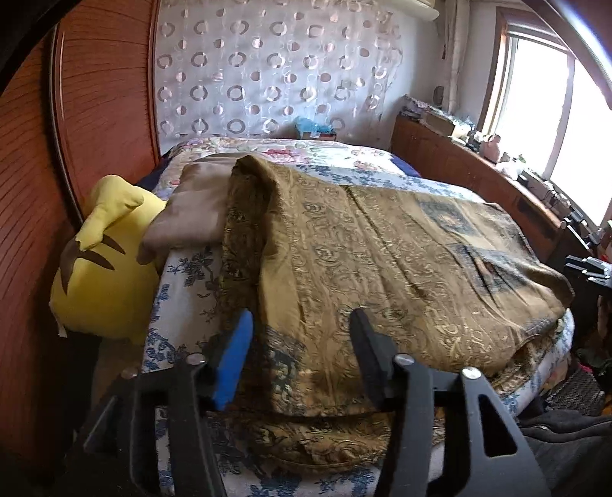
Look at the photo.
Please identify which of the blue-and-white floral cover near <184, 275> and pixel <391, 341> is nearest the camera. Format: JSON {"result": "pixel <391, 341>"}
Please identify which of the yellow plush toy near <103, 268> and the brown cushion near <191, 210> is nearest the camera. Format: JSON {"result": "brown cushion"}
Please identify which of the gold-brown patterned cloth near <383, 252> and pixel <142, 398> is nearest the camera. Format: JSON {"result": "pixel <142, 398>"}
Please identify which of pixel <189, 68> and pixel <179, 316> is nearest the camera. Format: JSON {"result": "pixel <179, 316>"}
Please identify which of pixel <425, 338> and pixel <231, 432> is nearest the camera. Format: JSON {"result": "pixel <231, 432>"}
